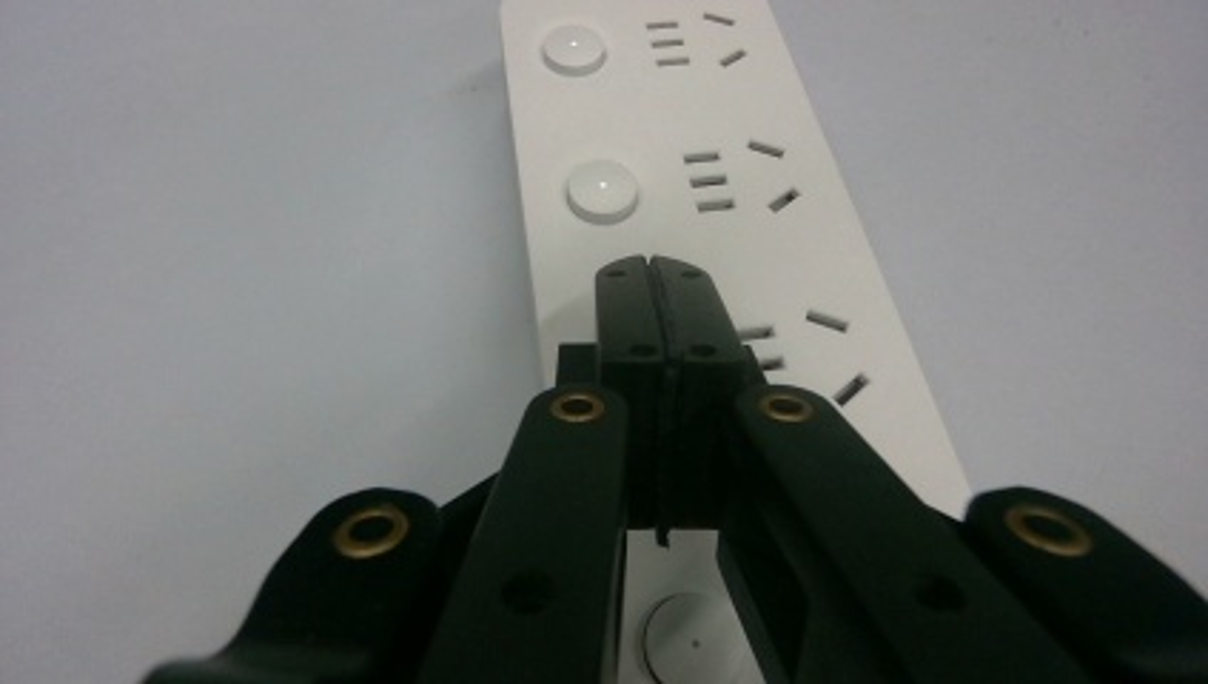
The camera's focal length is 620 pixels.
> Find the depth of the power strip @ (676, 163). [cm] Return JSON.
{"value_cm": 13.5}
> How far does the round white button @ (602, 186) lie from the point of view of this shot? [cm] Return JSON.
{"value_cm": 12.9}
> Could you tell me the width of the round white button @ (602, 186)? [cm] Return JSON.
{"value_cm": 1.4}
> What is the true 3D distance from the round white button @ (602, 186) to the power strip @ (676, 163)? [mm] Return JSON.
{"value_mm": 18}
